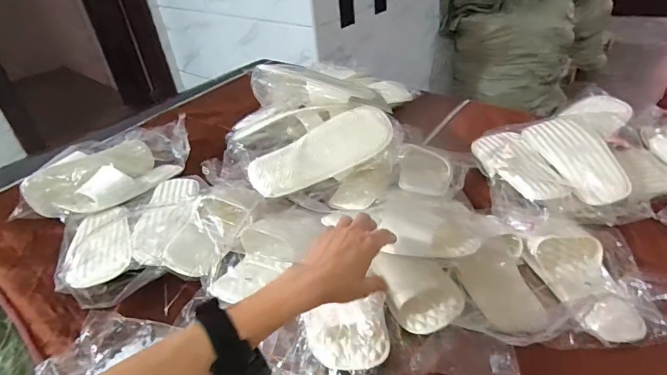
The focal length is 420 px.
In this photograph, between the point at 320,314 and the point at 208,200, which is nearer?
the point at 320,314

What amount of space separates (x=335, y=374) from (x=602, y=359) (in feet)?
1.09

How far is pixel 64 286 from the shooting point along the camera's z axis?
23.48 inches

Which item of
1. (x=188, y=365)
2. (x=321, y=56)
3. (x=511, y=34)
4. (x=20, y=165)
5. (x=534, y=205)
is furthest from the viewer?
(x=511, y=34)

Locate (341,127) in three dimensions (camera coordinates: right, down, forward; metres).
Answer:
(0.015, -0.111, 0.776)

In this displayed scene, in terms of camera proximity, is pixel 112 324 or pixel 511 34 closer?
pixel 112 324

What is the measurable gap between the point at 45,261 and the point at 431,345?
0.69 metres

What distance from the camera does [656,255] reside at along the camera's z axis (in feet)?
2.01

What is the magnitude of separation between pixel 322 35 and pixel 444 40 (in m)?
1.12

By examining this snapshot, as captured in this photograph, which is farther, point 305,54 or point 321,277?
point 305,54

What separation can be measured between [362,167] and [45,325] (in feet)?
1.79

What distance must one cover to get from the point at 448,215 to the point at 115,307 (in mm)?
510

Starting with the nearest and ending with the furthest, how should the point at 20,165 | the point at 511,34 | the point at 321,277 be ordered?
the point at 321,277, the point at 20,165, the point at 511,34

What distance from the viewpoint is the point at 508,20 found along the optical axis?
2539 mm

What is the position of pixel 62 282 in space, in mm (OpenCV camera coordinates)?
(-391, 137, 600)

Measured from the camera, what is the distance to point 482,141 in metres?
0.80

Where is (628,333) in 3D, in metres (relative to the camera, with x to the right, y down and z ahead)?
(0.347, 0.172, 0.490)

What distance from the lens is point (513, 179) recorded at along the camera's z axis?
0.66 m

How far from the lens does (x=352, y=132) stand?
76.5 centimetres

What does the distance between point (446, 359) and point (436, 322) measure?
0.162 ft

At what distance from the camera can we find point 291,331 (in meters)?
0.53

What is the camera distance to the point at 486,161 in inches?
28.42

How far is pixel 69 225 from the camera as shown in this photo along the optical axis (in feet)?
2.39
